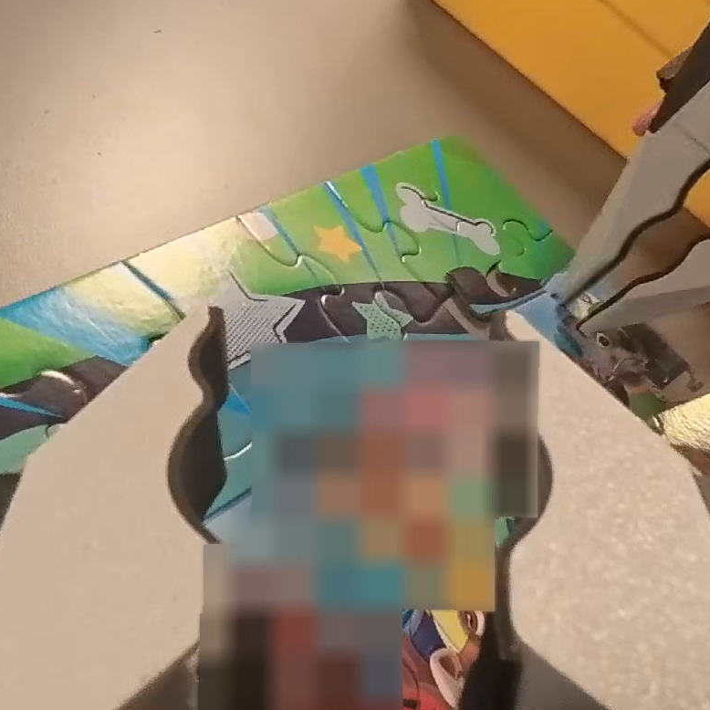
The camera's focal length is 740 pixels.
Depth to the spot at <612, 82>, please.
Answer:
0.361 metres
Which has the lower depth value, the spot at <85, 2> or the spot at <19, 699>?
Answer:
the spot at <19, 699>
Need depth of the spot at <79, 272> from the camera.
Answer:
0.189 metres
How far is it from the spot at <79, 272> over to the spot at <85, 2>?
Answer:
0.118 metres
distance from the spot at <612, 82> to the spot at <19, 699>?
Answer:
0.371 metres
